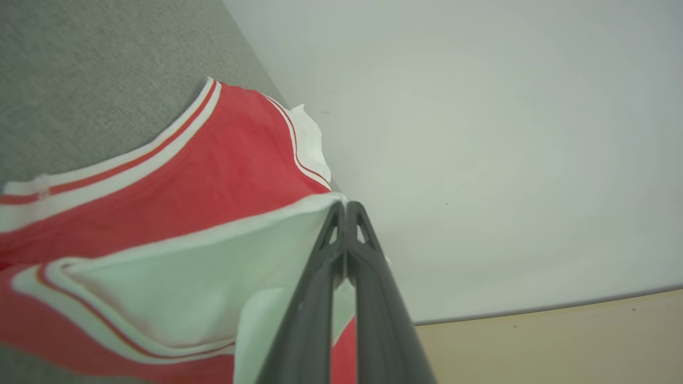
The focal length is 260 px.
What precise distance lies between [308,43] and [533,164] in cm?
59.1

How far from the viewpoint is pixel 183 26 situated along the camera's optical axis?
0.219 metres

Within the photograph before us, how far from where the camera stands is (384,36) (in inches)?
17.59

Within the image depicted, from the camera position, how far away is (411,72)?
487mm

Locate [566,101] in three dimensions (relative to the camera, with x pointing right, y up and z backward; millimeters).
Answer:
(465, 215, -518)

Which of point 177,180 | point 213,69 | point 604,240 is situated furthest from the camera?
point 604,240

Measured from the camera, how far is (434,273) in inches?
38.62

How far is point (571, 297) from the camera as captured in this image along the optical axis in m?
1.049

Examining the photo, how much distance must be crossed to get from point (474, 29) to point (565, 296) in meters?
1.175

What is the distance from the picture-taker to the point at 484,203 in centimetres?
72.3

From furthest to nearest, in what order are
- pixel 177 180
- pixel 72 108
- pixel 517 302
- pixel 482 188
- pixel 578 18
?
1. pixel 517 302
2. pixel 482 188
3. pixel 578 18
4. pixel 177 180
5. pixel 72 108

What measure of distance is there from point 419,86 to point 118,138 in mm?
497

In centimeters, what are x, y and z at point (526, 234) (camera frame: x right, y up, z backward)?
(58.6, -9.6, -81.0)

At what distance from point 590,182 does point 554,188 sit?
91 millimetres

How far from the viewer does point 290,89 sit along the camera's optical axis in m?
0.511

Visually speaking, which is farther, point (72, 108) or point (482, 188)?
point (482, 188)

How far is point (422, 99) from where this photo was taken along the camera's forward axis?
1.720 feet

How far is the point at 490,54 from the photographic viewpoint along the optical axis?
46.5cm

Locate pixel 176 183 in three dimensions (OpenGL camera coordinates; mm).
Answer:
(-118, 15, -183)

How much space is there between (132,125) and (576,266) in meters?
1.300

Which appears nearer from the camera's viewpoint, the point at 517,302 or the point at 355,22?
the point at 355,22

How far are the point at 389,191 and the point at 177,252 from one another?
1.909 ft

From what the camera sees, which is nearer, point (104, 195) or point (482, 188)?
point (104, 195)
